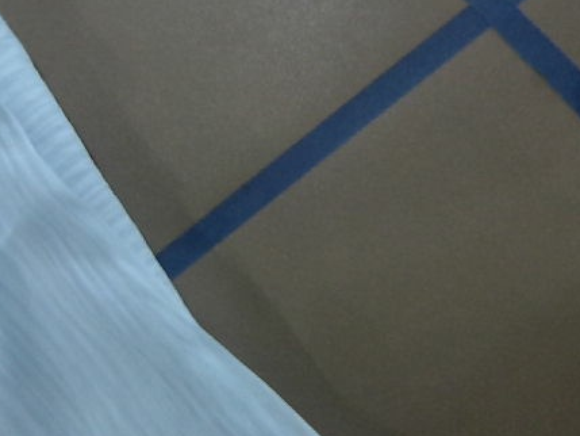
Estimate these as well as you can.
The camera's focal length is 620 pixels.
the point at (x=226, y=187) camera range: 19.9 centimeters
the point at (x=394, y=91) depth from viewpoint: 19.3 centimeters
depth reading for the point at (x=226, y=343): 19.0 centimeters
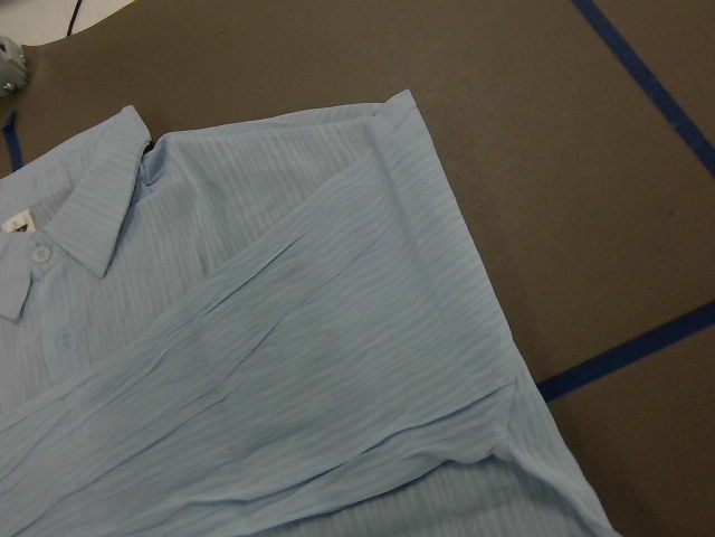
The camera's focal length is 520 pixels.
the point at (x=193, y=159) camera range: 35.0 centimeters
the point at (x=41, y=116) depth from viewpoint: 40.2 centimeters
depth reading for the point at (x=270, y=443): 27.6 centimeters
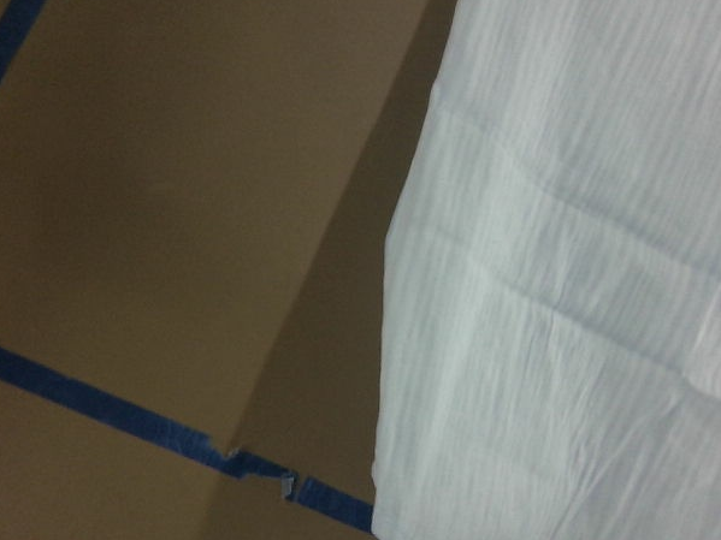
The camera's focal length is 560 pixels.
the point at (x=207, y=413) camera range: 21.1 centimeters
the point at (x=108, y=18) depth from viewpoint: 20.8 centimeters
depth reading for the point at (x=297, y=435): 21.5 centimeters
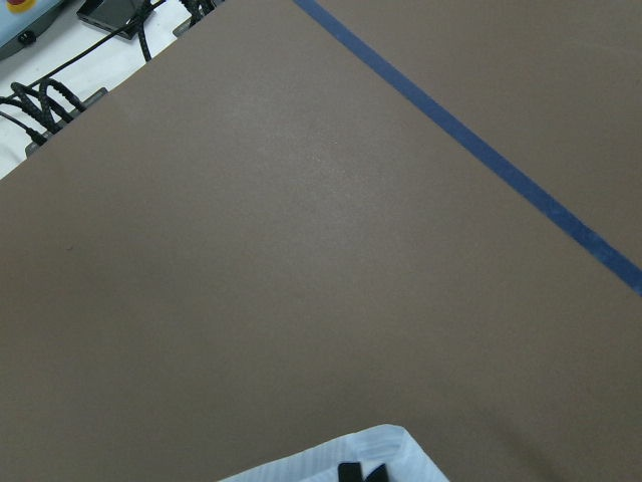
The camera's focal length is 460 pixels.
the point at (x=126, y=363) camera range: 25.0 centimeters
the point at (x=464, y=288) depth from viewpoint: 23.2 centimeters
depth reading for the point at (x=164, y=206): 27.9 centimeters
